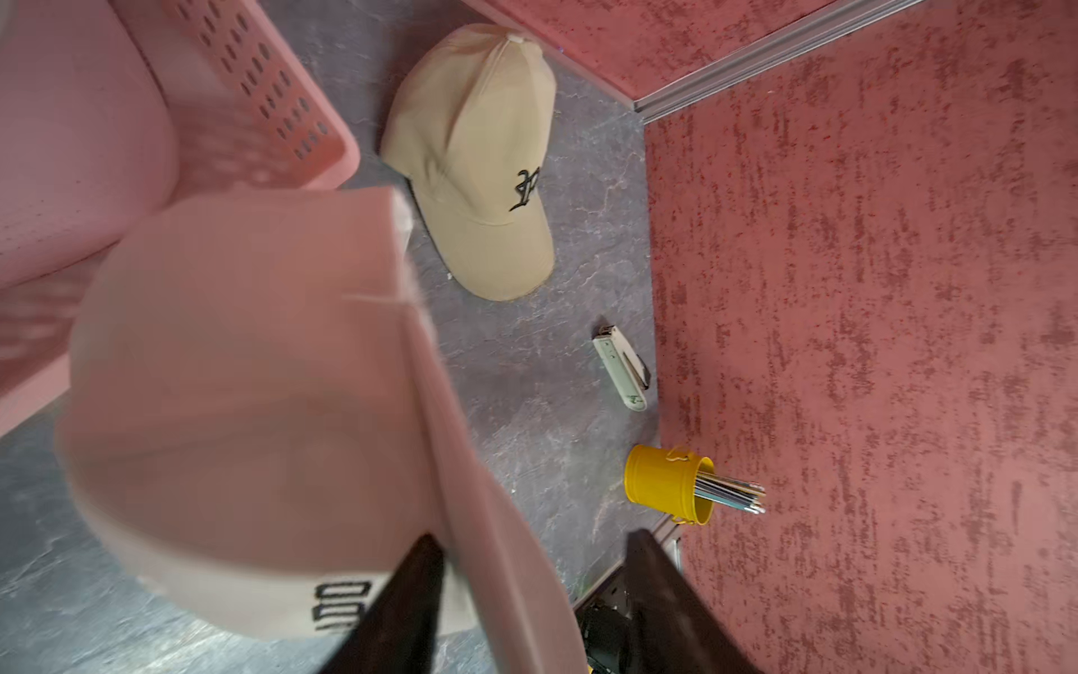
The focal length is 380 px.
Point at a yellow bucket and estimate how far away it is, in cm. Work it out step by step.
Pixel: (658, 478)
Endpoints: (660, 510), (683, 450)
Size in pixels = sqrt((683 - 660)^2 + (510 - 450)^2) = 64 px
Real size ≈ 9.5 cm
Distance = focal length * real size / size in pixels = 380 * 9.5 / 64 = 56.4 cm
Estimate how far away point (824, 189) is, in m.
0.57
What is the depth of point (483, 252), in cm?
40.2
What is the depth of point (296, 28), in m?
0.30
